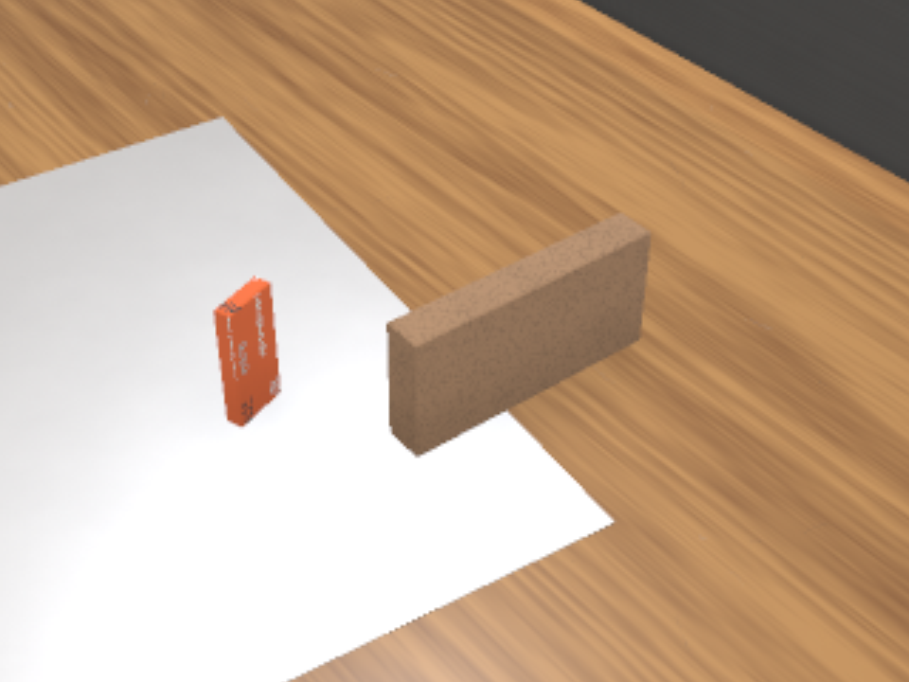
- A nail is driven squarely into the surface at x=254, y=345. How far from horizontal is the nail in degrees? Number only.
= 0
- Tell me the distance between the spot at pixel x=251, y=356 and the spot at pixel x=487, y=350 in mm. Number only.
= 100
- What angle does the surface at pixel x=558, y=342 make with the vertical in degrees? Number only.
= 0
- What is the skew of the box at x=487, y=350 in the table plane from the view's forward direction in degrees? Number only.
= 52
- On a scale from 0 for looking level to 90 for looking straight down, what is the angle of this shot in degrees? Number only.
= 40
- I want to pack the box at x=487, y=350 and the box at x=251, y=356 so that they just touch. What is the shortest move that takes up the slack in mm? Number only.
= 56
